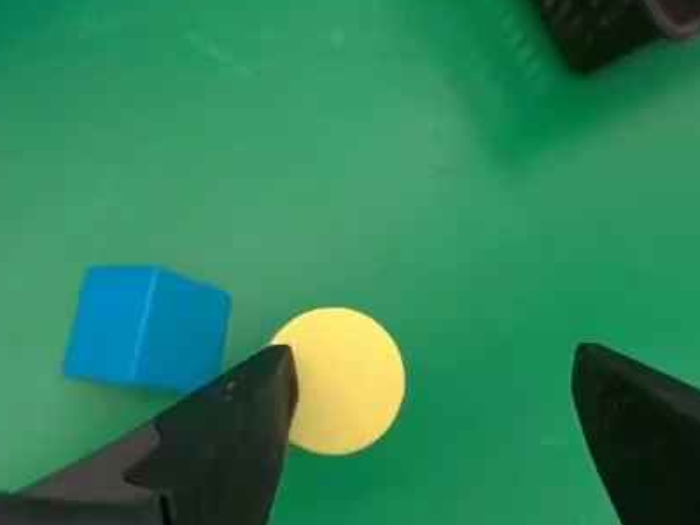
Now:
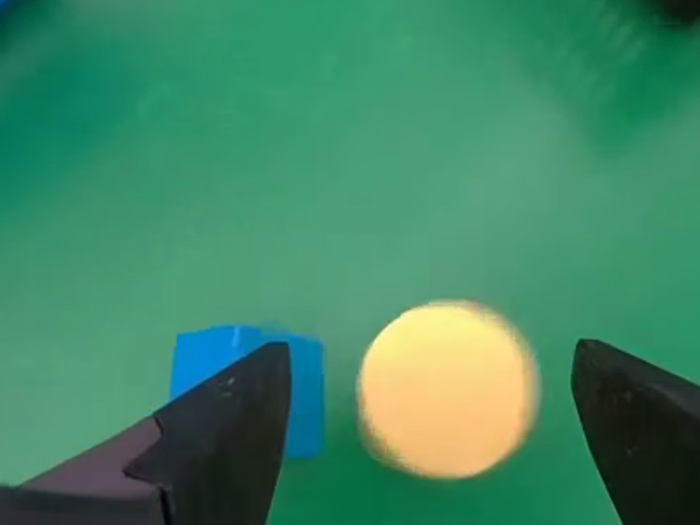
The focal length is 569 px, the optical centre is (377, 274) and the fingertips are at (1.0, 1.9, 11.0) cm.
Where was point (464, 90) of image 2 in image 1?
[391, 84]
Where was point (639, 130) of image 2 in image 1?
[534, 152]
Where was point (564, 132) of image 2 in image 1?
[471, 142]
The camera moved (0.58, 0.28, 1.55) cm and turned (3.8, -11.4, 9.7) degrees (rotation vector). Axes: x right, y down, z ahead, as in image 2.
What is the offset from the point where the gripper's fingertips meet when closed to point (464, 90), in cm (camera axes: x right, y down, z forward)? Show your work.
Match in image 1: (391, 84)
Lens distortion: small
Corrected for the turn = (391, 84) rotated by (-3.8, 11.4, -9.7) degrees = (475, 113)
Shift in y = 113 − 90 = 23 px
Pixels from centre = 113 − 274 = -161 px
Depth = (focal length × move down − pixels from centre × move ahead) ÷ shift = (569 × 0.28 − (-161) × 1.55) ÷ 23 = (159.32 − (-249.55)) ÷ 23 = 408.87 ÷ 23 = 17.8 cm
Right of the camera = (x − centre x) × depth ÷ focal length = (464 − 377) × 17.8 ÷ 569 = 2.7 cm
Down from the camera = (y − centre y) × depth ÷ focal length = (90 − 274) × 17.8 ÷ 569 = -5.8 cm
From the fingertips = (right, down, depth) − fingertips = (2.7, -5.8, 17.8) − (1.0, 1.9, 11.0) = (1.7, -7.7, 6.8) cm
Between the fingers? no
